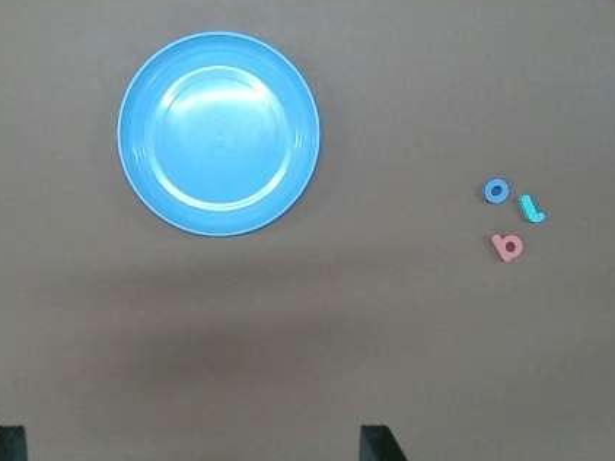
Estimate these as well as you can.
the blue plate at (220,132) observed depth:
57.1 centimetres
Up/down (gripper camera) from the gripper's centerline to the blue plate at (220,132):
up
